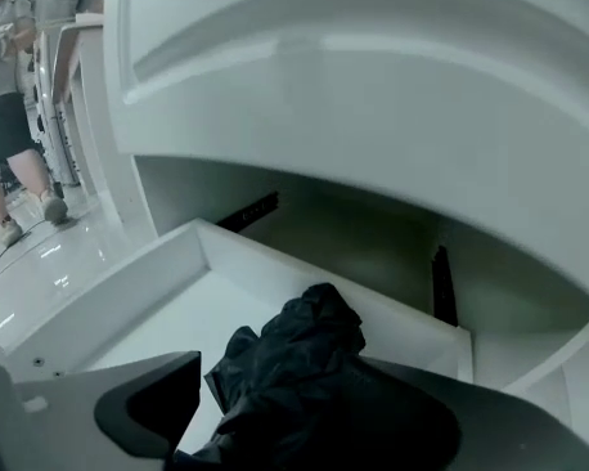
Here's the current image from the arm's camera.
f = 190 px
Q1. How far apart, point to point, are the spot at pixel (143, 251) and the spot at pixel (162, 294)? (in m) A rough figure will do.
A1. 0.07 metres

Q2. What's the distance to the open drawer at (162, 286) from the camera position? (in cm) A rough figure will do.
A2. 23 centimetres

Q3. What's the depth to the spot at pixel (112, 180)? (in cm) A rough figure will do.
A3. 52 centimetres

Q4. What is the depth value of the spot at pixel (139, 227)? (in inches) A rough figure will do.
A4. 23 inches

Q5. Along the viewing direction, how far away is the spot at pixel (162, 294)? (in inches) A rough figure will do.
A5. 9 inches

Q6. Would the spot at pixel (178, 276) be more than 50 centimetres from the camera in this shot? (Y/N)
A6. N

